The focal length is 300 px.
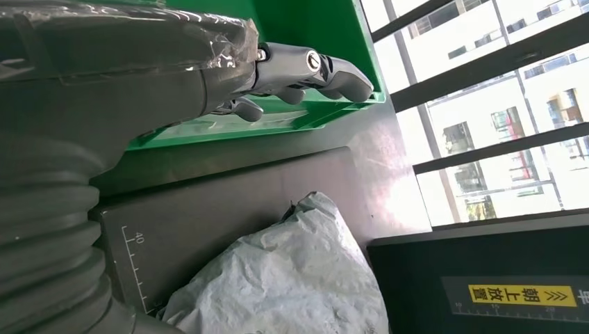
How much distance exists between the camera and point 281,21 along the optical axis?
1.341 feet
